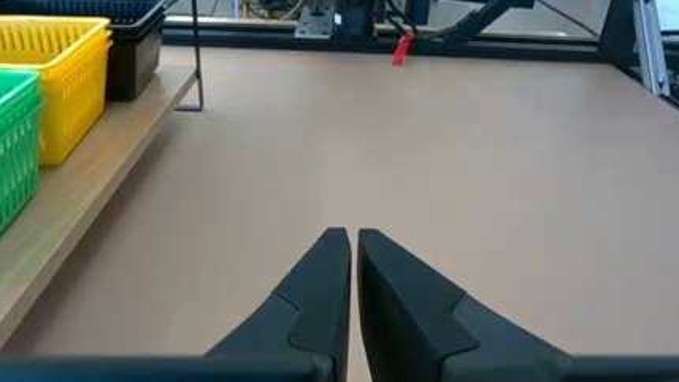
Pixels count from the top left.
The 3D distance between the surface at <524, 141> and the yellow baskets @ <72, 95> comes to 16.3 inches.
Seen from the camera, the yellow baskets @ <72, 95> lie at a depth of 13.0 inches.
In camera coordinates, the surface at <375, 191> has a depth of 16.5 inches.
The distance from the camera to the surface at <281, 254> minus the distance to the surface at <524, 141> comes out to -7.1 inches.
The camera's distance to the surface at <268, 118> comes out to 21.1 inches.
